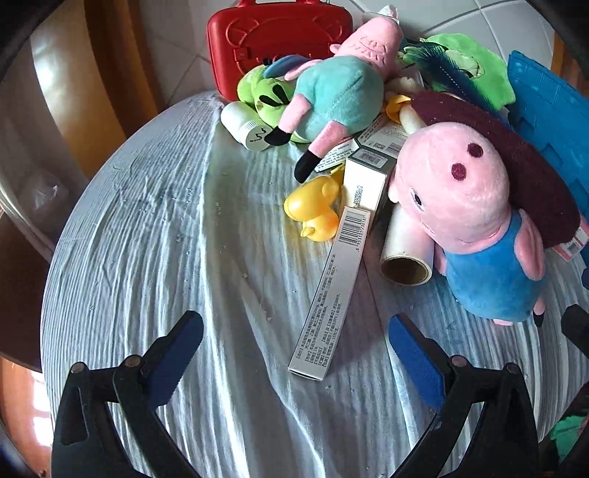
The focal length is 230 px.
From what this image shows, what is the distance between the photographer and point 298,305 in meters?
0.179

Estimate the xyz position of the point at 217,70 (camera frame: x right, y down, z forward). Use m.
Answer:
(-0.149, -0.343, 0.321)

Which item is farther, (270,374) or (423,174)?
(270,374)

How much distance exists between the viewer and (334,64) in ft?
0.514

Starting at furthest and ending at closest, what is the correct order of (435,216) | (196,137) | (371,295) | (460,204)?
(196,137), (371,295), (435,216), (460,204)

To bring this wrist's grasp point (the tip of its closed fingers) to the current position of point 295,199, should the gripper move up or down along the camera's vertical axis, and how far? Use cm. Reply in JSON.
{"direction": "up", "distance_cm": 7.5}

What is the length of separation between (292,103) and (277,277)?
157mm

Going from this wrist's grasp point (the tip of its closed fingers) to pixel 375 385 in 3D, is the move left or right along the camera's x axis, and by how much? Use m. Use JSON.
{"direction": "right", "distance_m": 0.062}

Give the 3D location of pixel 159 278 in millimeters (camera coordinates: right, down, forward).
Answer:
(-135, 30, 197)

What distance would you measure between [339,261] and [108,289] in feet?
0.809

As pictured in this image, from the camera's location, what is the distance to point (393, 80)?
18.7 centimetres

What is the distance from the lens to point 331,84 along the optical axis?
15.3 cm

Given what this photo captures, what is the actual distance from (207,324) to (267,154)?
0.225 m

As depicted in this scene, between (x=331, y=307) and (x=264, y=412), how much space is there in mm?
94

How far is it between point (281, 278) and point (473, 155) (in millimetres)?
166

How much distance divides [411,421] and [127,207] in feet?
1.334

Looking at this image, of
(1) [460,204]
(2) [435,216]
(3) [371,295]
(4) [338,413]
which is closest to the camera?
(1) [460,204]

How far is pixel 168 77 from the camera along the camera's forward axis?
1.502ft

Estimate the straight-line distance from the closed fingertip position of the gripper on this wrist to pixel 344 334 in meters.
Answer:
0.062

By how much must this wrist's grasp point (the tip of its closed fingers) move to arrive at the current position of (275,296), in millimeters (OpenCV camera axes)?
(-15, 5, 54)

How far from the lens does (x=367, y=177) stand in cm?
15.9

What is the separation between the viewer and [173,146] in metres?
0.333

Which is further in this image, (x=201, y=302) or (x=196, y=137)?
(x=196, y=137)

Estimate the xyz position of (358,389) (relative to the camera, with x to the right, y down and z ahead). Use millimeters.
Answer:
(48, 106, 141)

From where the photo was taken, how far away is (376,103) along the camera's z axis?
167mm

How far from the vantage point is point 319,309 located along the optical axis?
0.143 m

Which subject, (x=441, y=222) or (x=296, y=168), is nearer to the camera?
(x=441, y=222)
